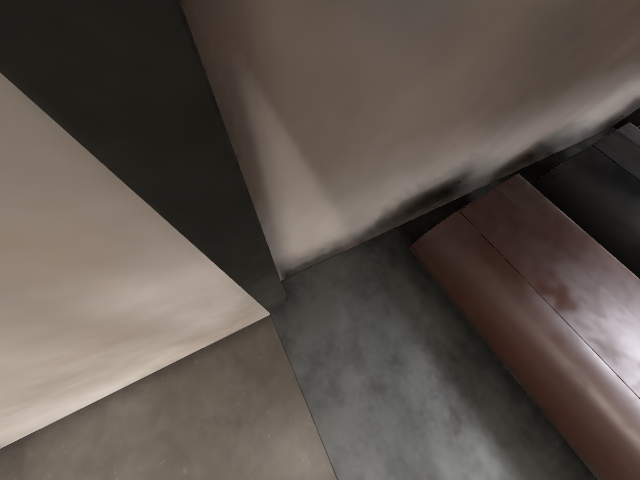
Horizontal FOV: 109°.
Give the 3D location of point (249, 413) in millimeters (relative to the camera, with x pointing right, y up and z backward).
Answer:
(-188, -463, -612)

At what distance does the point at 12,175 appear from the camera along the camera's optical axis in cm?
10.2

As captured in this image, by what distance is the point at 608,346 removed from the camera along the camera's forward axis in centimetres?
25.4

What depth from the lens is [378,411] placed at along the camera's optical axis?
308 mm

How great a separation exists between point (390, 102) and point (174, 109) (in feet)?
0.53

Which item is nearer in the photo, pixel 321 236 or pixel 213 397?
pixel 321 236

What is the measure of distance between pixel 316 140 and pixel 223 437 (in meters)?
0.76

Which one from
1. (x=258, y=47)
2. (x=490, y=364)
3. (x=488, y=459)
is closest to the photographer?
(x=258, y=47)

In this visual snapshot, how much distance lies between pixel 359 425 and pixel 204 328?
0.35 m

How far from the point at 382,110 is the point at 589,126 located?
74.5 cm

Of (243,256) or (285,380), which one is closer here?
(243,256)

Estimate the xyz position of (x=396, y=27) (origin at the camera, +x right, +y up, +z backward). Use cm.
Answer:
(4.2, 11.7, -12.6)

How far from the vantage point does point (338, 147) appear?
0.621 ft

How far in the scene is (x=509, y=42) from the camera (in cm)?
17.8

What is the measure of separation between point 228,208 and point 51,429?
3.032 feet

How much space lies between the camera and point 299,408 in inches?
24.56

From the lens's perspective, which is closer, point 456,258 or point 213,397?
point 456,258

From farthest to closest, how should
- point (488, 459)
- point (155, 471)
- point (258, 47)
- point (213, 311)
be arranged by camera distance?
point (155, 471)
point (213, 311)
point (488, 459)
point (258, 47)

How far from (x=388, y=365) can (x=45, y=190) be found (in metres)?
0.38

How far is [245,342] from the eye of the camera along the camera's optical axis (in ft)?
2.23

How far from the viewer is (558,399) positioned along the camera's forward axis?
26.3 cm

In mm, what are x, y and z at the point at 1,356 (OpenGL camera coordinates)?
(-305, -111, -219)

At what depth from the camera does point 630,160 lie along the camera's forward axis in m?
0.38
